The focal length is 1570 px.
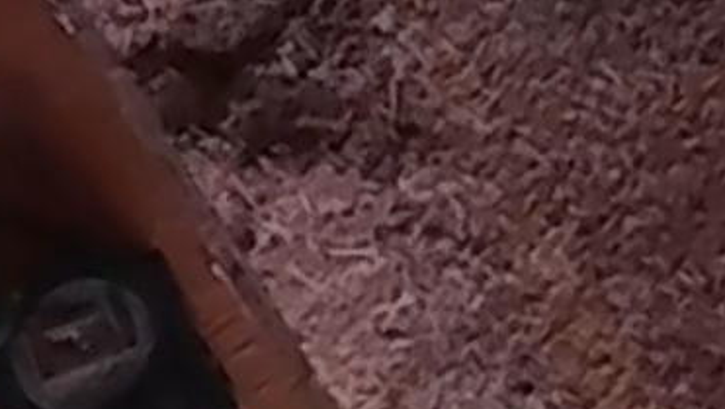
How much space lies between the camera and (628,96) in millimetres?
1226

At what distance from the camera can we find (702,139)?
1215 millimetres

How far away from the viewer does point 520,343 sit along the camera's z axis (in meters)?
1.17

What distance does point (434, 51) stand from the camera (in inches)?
48.74

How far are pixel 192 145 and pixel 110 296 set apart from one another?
74.8 centimetres

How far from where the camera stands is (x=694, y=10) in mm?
1221

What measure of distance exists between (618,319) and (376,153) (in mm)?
220

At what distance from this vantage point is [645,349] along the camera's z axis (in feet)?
3.79

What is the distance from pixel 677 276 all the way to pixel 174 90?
421mm

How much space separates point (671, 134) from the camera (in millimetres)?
1220

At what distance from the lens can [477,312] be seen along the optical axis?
1.19 m

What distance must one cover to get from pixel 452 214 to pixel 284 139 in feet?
0.47

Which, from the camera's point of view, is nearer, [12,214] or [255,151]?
[12,214]

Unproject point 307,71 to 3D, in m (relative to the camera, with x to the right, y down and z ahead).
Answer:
(-0.043, -0.104, 1.227)

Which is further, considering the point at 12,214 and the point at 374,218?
the point at 374,218

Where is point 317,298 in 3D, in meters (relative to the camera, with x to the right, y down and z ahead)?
(-0.034, 0.071, 1.194)

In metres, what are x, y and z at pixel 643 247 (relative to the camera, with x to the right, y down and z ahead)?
(0.214, 0.033, 1.194)

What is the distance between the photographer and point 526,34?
4.069 ft

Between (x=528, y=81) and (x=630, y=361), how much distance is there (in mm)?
236

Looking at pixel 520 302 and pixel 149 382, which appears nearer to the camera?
pixel 149 382

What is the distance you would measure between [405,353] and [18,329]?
73.7 cm
